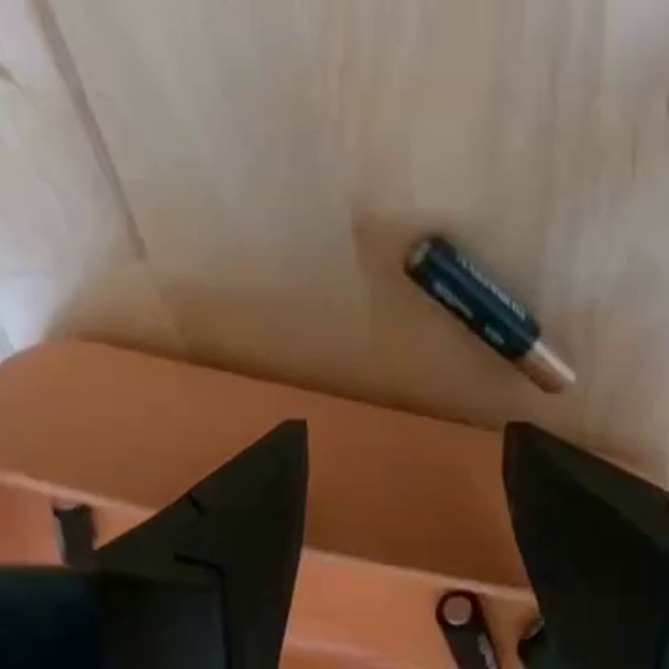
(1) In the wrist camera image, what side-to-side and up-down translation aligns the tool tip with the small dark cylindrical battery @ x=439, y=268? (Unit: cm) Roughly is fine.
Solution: right: 1 centimeter; up: 3 centimeters
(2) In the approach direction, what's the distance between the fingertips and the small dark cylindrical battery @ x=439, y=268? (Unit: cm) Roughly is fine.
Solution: 2 centimeters
